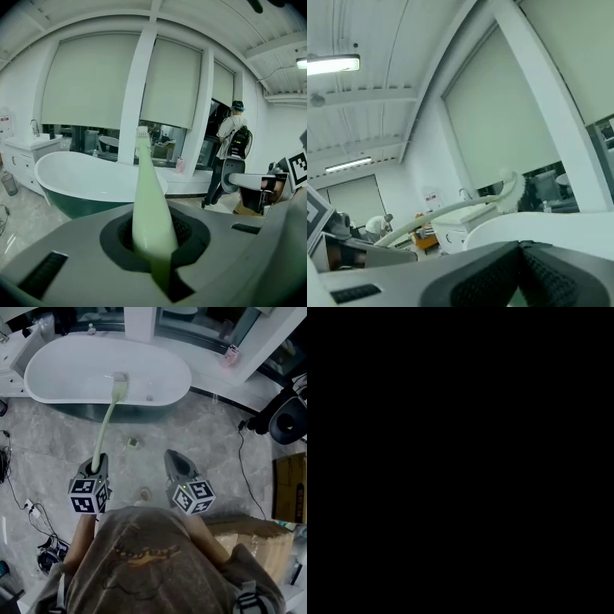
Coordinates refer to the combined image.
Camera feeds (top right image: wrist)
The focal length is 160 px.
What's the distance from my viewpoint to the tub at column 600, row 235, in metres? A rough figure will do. 0.64
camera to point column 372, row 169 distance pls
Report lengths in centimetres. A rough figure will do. 577
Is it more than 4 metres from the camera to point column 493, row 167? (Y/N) N
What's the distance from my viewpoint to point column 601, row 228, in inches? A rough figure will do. 25
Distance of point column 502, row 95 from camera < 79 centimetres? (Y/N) N
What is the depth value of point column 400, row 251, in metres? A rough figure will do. 0.22
